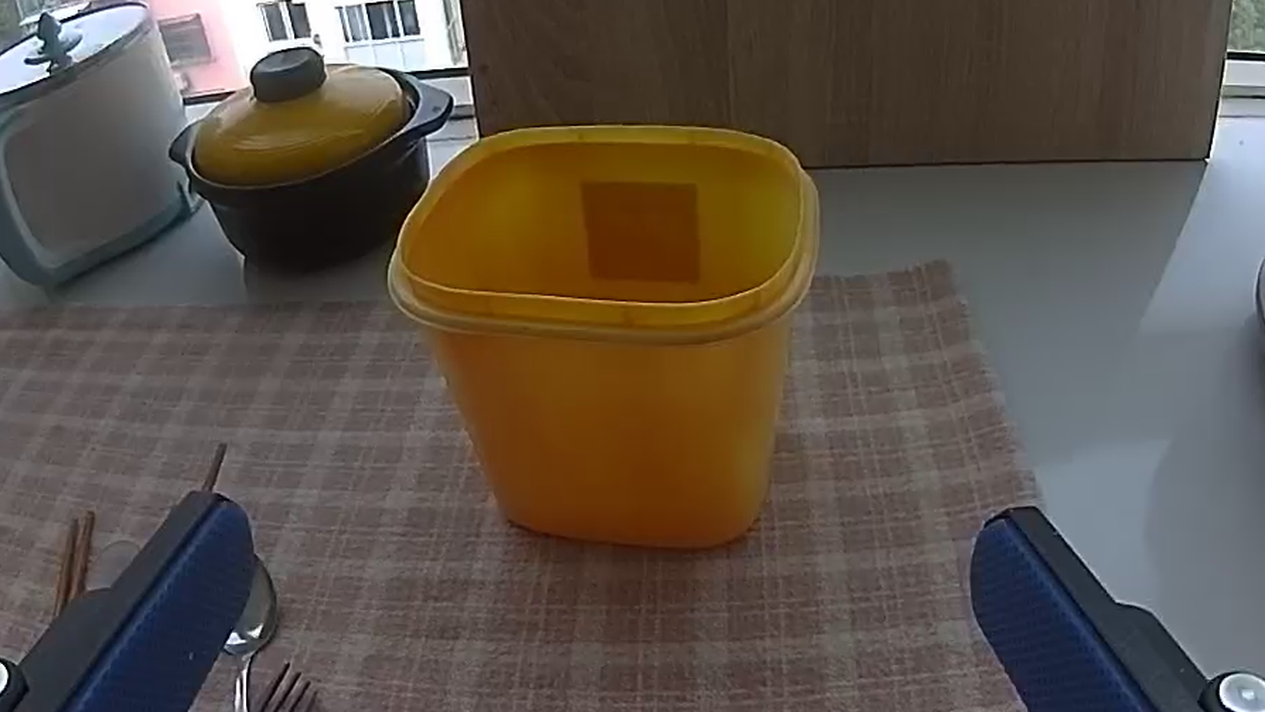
will need to grip the yellow container, how wide is it
Use centimeters. Return JSON. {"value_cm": 12.8}
